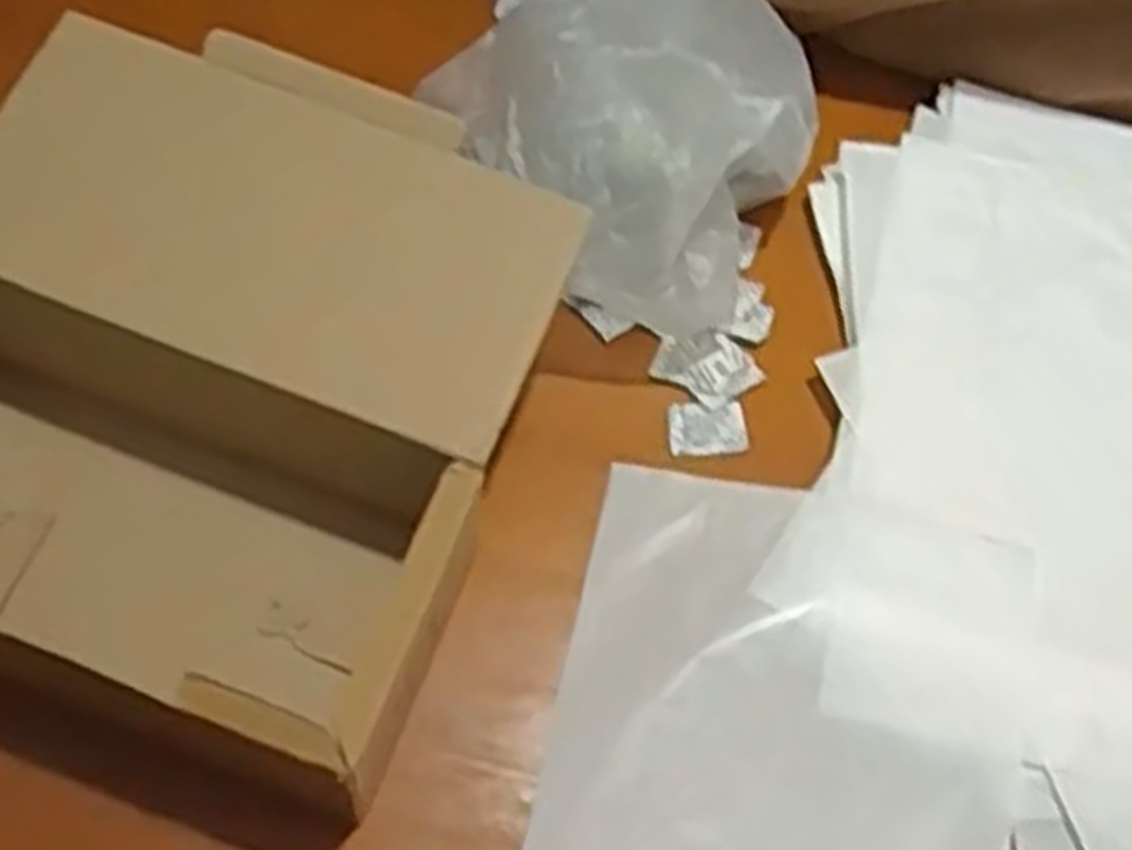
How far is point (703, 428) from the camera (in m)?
0.683
